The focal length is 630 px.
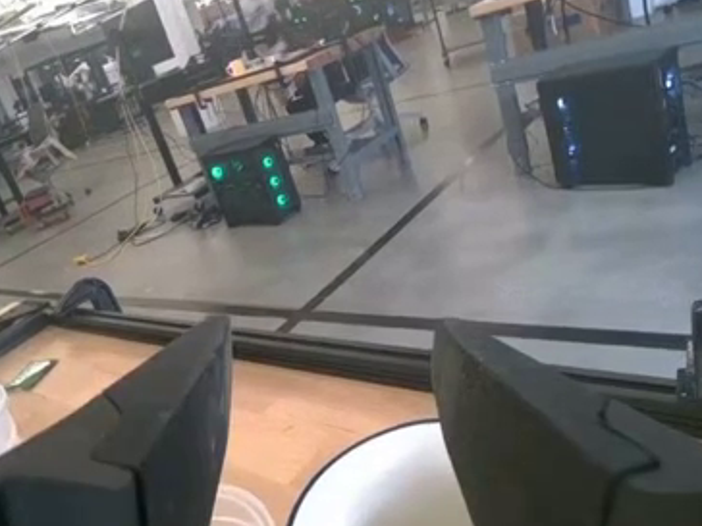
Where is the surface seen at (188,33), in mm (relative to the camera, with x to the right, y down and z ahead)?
(-911, -1281, 3361)

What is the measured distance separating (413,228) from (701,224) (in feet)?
3.819

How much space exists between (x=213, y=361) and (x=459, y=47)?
3.354 metres

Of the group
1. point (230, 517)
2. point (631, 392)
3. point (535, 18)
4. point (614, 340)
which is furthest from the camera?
point (535, 18)

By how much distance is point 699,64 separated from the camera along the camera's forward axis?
2737 millimetres

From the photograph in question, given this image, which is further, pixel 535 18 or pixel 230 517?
pixel 535 18

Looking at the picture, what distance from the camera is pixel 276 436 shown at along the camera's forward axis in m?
0.409

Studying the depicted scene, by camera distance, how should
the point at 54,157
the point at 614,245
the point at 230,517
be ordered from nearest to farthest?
the point at 230,517 < the point at 614,245 < the point at 54,157

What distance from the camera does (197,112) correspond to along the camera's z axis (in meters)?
3.409

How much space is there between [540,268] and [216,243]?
1.930 m

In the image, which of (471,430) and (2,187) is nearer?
(471,430)

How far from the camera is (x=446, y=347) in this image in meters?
0.101

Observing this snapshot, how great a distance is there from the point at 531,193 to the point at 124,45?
2361mm

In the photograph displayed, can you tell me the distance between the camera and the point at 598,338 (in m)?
1.897

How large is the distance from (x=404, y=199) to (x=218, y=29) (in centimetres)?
136.9

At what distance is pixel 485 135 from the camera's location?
10.998 ft

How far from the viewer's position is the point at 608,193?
2.728 m

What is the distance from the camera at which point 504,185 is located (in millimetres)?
3129

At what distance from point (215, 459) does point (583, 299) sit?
2.126 meters

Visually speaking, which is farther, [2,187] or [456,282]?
[2,187]

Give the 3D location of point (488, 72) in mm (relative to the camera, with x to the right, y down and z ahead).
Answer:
(661, -935, 3141)

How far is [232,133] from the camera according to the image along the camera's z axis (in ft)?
11.190

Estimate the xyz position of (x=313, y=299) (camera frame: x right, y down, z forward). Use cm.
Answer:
(-16.4, 15.1, 259.5)
